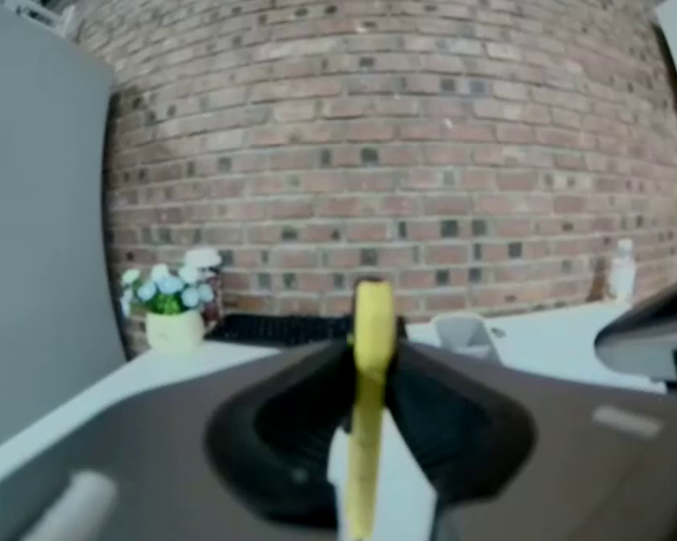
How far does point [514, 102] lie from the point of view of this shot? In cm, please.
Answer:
The camera is 42 centimetres from point [514, 102].
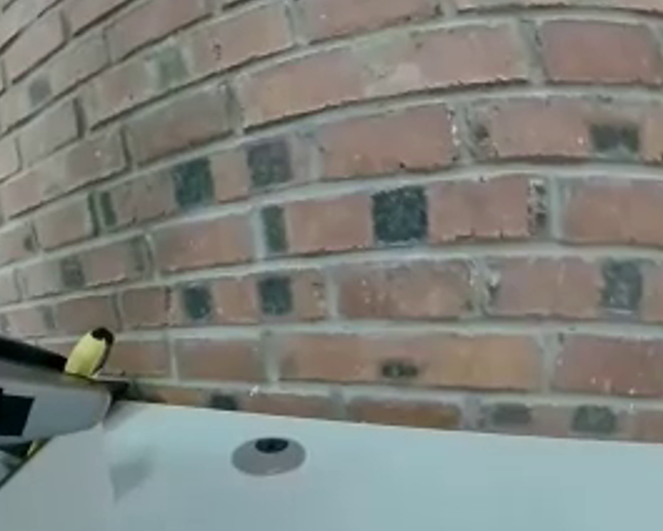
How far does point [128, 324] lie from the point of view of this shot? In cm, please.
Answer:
The camera is 38 centimetres from point [128, 324].
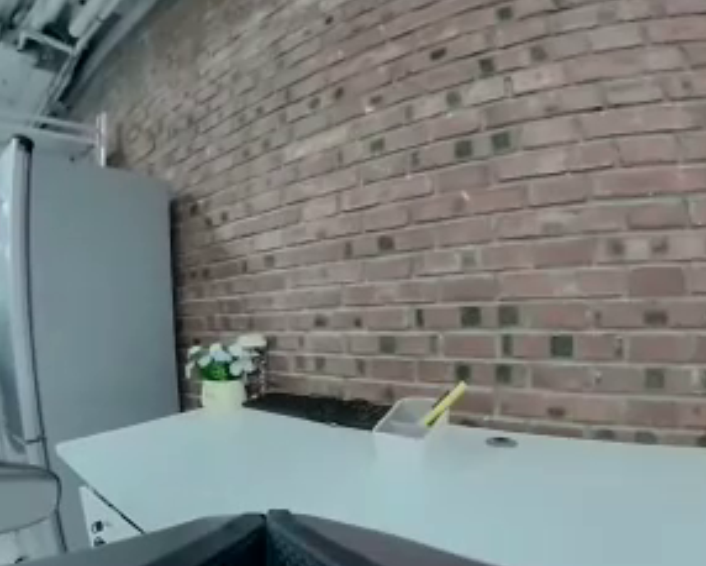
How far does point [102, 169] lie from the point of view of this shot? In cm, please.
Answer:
The camera is 97 centimetres from point [102, 169].
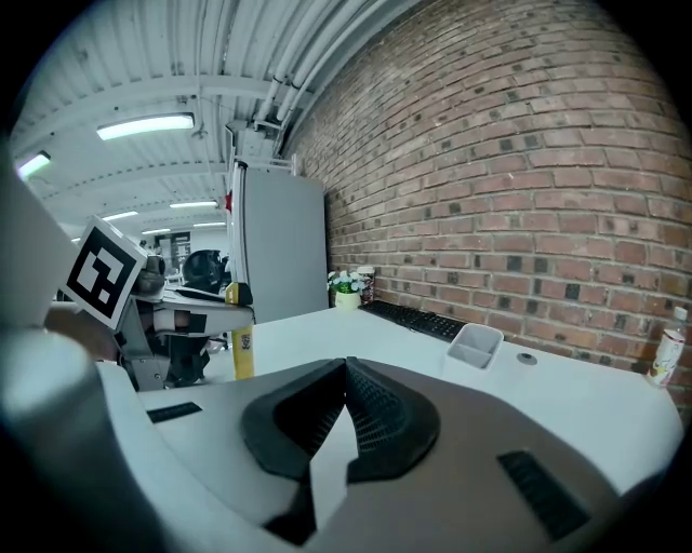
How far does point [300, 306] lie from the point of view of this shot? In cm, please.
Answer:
The camera is 97 centimetres from point [300, 306].
